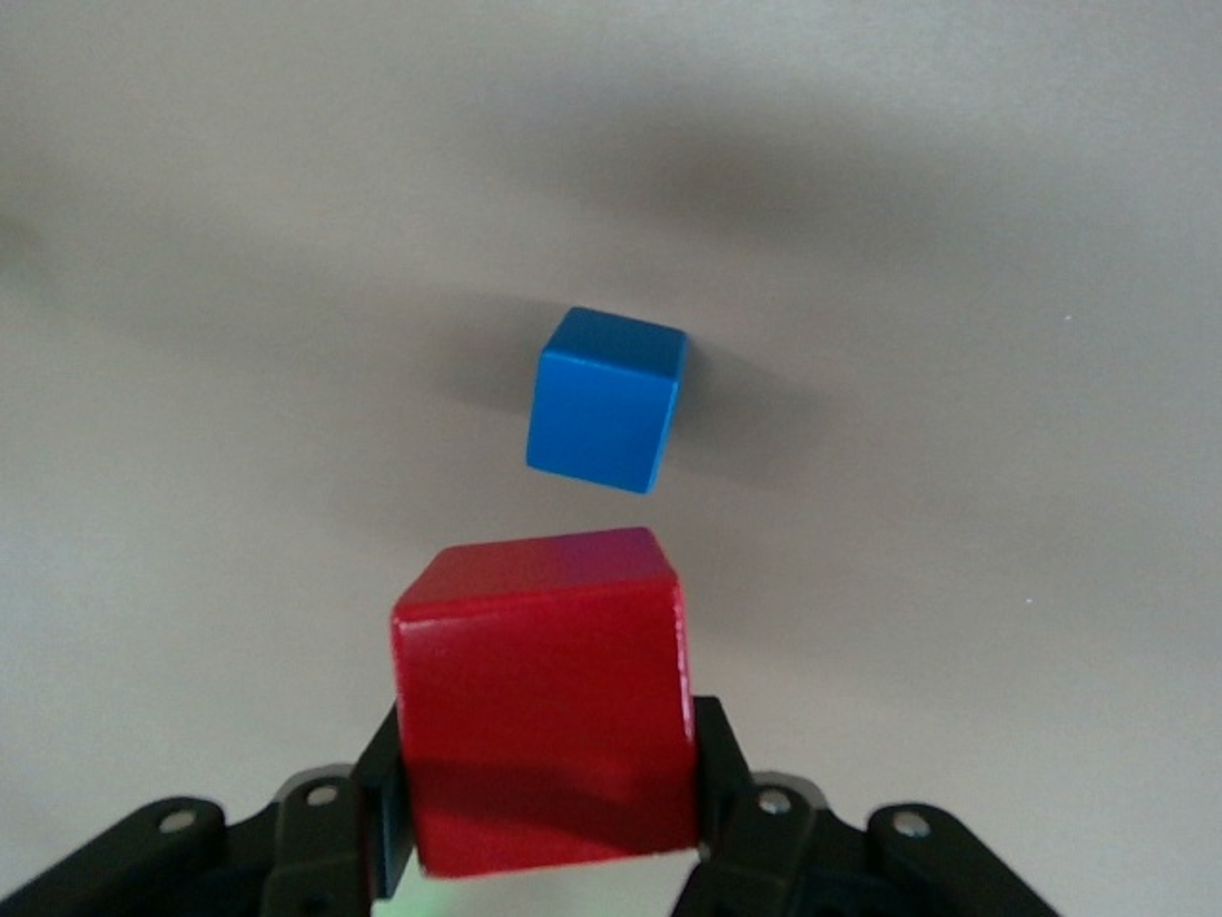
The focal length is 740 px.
For the red block at column 541, row 648, the width is 2 in.
Relative to the camera, the blue block at column 608, row 381 sits at a depth of 10 in.
Taking depth into account, the red block at column 541, row 648 and the blue block at column 608, row 381 are 6 in apart.
